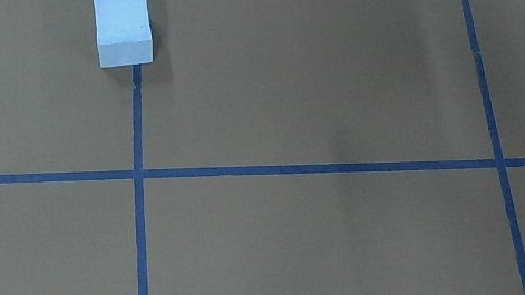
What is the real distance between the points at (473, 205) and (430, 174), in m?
0.055
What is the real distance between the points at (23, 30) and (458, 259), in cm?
54.2
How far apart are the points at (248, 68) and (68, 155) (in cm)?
22.7
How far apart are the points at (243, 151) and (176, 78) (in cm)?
11.5
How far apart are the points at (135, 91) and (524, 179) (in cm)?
44.3
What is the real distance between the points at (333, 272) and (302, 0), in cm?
32.4
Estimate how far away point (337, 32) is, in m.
0.919
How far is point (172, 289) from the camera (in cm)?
78.4
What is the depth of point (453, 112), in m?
0.881
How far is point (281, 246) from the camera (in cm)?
80.9
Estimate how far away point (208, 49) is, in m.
0.897
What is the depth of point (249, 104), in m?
0.873
